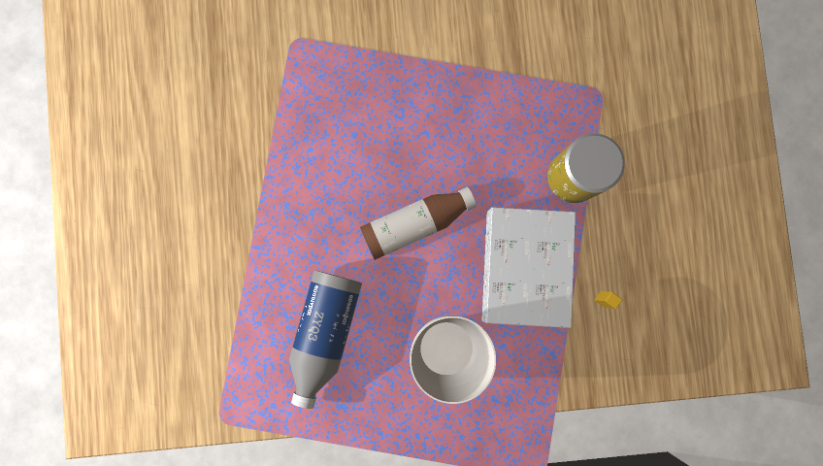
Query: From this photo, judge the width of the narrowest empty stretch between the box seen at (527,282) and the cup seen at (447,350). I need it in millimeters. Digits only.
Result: 16
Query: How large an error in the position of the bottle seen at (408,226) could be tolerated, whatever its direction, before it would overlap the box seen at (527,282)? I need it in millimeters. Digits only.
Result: 18
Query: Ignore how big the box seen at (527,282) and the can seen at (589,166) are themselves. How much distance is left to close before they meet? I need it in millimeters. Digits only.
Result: 19
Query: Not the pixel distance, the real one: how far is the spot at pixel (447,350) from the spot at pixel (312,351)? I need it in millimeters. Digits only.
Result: 186
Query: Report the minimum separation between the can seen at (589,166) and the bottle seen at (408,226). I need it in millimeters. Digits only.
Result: 108
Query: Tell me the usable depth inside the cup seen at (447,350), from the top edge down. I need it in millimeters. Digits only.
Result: 134
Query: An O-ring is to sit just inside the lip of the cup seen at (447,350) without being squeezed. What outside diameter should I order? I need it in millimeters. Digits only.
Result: 96
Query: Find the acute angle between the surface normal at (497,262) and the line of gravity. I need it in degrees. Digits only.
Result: 0
